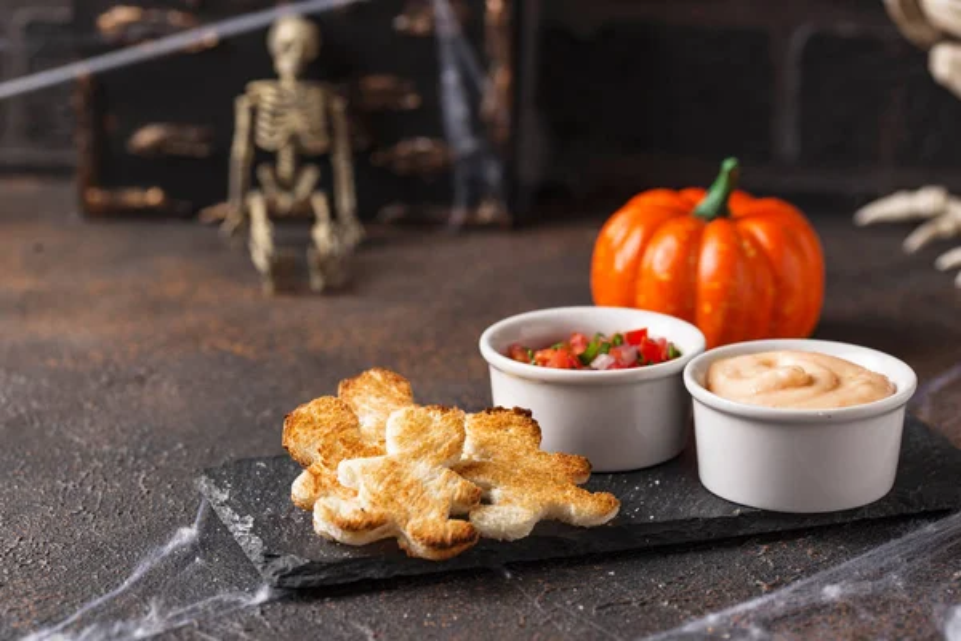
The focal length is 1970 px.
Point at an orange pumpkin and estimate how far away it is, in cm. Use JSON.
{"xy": [713, 262], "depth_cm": 74.8}
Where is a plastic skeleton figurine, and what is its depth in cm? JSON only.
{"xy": [285, 180], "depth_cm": 98.7}
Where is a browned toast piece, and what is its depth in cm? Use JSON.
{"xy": [526, 478], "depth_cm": 60.0}
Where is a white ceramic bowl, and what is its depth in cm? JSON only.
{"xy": [800, 438], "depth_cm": 60.0}
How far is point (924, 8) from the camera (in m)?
0.901
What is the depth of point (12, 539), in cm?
61.1
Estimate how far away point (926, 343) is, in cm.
80.6
